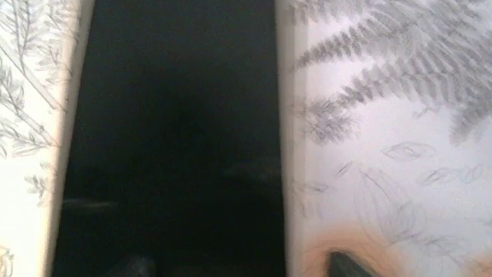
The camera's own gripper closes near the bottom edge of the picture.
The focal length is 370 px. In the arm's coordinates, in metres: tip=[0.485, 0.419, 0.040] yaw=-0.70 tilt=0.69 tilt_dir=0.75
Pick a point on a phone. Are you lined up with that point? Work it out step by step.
Phone: at (173, 164)
Where the gripper would land if lowered vertically: (237, 268)
Offset right in the image ≈ -0.021 m
Offset up in the image ≈ 0.032 m
Image right, in the arm's axes = (cos(yaw), sin(yaw)) = (cos(-0.70), sin(-0.70)) = (0.765, -0.644)
Image up, in the arm's axes = (-sin(yaw), cos(yaw)) = (0.644, 0.765)
Move = offset right * image right + offset up * image up = -0.021 * (0.765, -0.644) + 0.032 * (0.644, 0.765) = (0.005, 0.038) m
New position = tip + move = (0.485, 0.419) + (0.005, 0.038) = (0.490, 0.457) m
Length of the move = sqrt(0.005^2 + 0.038^2) = 0.038 m
Lined up (within 0.02 m)? 0.038 >= 0.02, so no
